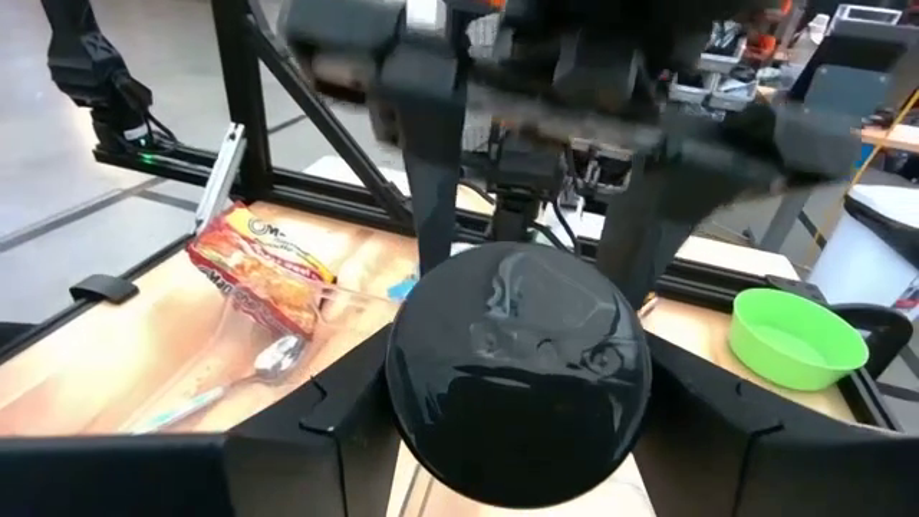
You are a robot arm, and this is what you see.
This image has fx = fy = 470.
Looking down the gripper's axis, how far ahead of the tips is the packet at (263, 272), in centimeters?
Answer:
Roughly 28.1 centimeters.
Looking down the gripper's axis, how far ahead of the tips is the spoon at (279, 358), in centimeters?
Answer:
Roughly 25.1 centimeters.
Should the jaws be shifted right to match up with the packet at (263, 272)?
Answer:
no
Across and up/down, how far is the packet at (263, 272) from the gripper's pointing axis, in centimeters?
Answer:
You'd move 18.5 centimeters to the left and 9.5 centimeters down.
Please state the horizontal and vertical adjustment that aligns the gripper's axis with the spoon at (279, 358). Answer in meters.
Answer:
To line the gripper up with the spoon at (279, 358) in its own frame, it should move 0.170 meters to the left and 0.164 meters down.
